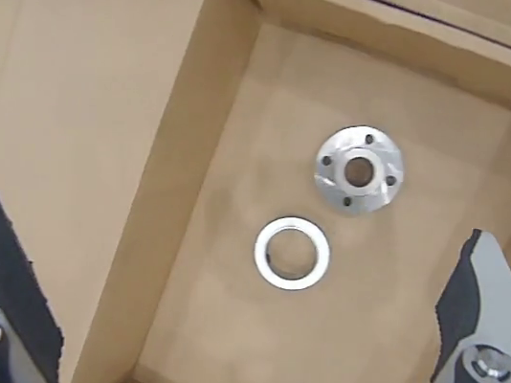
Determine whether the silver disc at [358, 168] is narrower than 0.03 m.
No.
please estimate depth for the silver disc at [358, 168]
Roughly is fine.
12 in.
